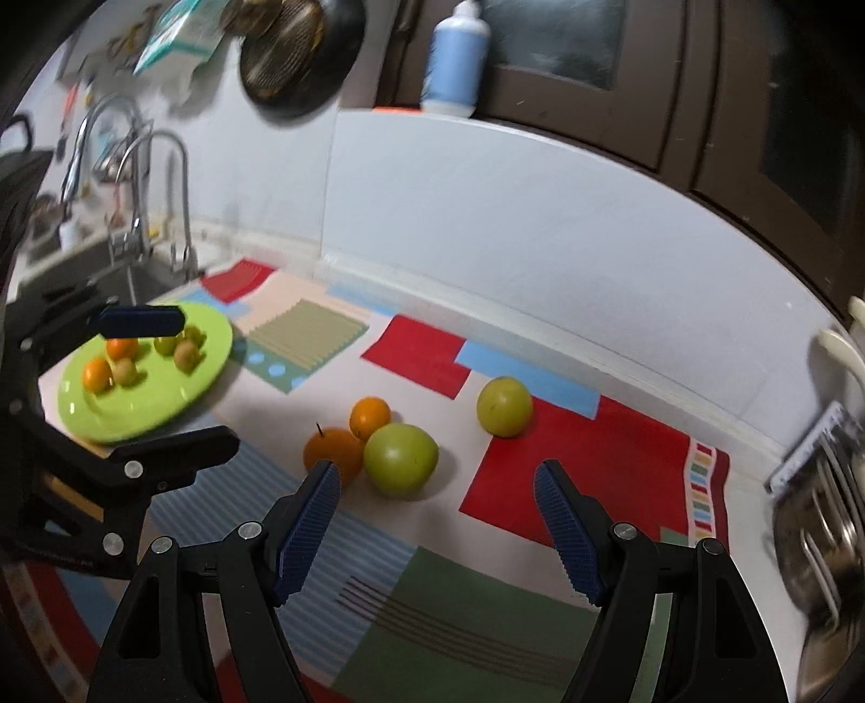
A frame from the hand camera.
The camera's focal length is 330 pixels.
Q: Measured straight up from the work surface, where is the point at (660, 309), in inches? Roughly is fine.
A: 5 inches
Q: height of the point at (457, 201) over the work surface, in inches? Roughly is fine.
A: 6 inches
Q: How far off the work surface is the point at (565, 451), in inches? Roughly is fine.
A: 0 inches
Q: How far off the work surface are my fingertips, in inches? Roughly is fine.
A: 4 inches
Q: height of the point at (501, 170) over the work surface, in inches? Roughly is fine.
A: 8 inches
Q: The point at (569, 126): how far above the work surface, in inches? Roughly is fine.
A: 11 inches
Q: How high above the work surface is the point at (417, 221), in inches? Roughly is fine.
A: 5 inches
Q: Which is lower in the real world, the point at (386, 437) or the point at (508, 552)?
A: The point at (508, 552)
